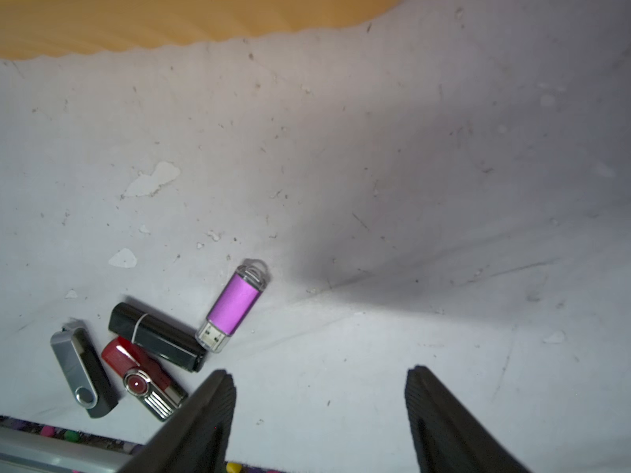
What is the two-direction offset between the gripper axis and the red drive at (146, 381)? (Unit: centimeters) Left 10.2 centimeters / down 5.7 centimeters
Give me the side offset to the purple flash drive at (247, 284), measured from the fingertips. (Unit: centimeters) Left 3.8 centimeters
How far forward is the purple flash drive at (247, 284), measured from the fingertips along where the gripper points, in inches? 2.0 inches
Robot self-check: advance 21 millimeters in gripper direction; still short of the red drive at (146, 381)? Yes
